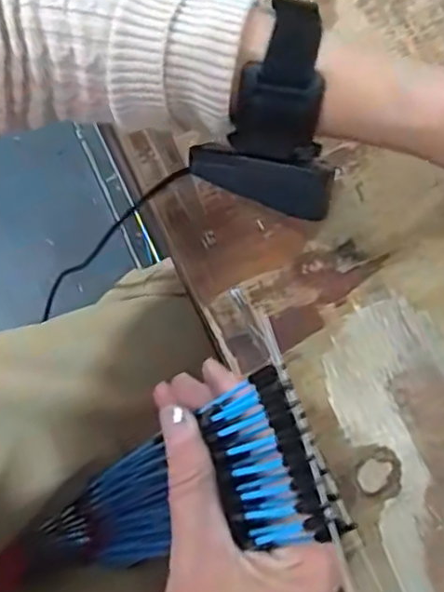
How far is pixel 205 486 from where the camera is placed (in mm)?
272

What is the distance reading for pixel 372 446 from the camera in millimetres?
336

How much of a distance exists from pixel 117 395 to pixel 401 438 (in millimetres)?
169

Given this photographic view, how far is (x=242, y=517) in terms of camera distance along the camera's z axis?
267 mm

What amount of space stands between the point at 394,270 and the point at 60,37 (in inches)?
8.26

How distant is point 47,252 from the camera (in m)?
1.176

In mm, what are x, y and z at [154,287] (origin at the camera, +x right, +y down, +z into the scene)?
(-46, -9, 450)

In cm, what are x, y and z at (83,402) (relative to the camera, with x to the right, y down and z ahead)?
(-8.4, 6.2, 41.3)

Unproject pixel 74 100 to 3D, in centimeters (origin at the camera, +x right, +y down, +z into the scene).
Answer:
(-6.5, -8.8, 28.2)

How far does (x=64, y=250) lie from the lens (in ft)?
3.853

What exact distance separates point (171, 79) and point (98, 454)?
0.250 meters

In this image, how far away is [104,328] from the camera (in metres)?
0.434

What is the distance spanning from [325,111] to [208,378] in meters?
0.122

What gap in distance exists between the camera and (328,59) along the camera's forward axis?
261mm

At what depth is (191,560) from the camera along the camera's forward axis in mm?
266

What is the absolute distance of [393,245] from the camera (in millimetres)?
360

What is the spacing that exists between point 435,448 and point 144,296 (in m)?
0.207

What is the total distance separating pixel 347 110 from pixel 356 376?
0.144 metres
